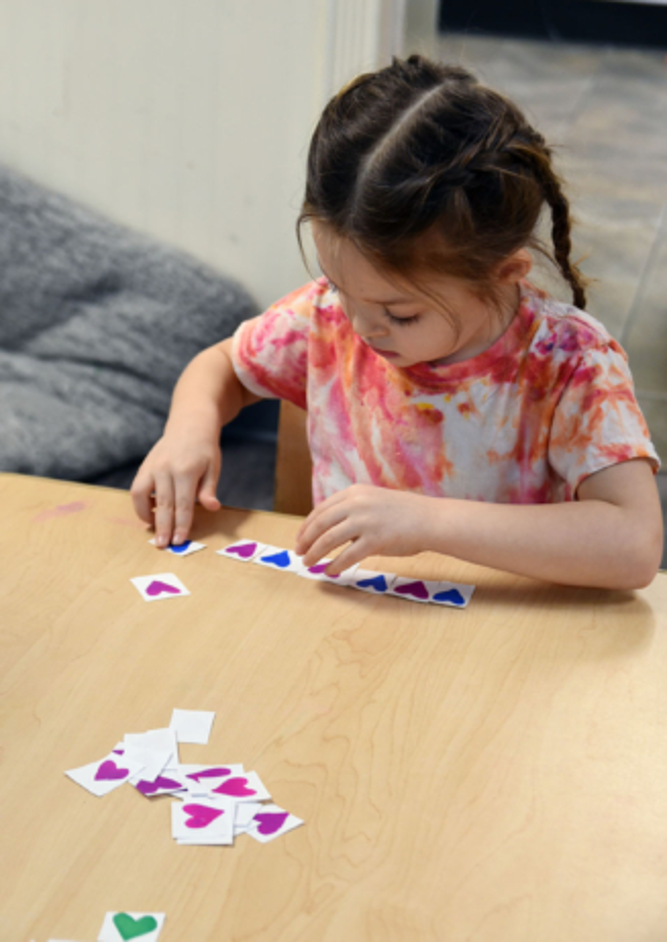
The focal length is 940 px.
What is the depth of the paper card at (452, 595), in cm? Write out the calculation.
Endpoints: (432, 593), (470, 599)
Physical size ≈ 3.6 cm
Size in the image = √((470 - 432)² + (599 - 593)²) = 38 px
Depth = focal length · physical size / size in the image = 940 · 3.6 / 38 = 89.1 cm
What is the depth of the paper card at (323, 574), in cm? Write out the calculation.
Endpoints: (300, 567), (354, 575)
Physical size ≈ 5.3 cm
Size in the image = √((354 - 300)² + (575 - 567)²) = 55 px
Depth = focal length · physical size / size in the image = 940 · 5.3 / 55 = 90.6 cm
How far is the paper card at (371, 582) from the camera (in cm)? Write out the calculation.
Endpoints: (349, 579), (390, 584)
Physical size ≈ 4.0 cm
Size in the image = √((390 - 349)² + (584 - 579)²) = 41 px
Depth = focal length · physical size / size in the image = 940 · 4.0 / 41 = 91.7 cm
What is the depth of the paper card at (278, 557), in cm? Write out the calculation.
Endpoints: (256, 556), (301, 566)
Physical size ≈ 4.6 cm
Size in the image = √((301 - 256)² + (566 - 556)²) = 46 px
Depth = focal length · physical size / size in the image = 940 · 4.6 / 46 = 94.0 cm
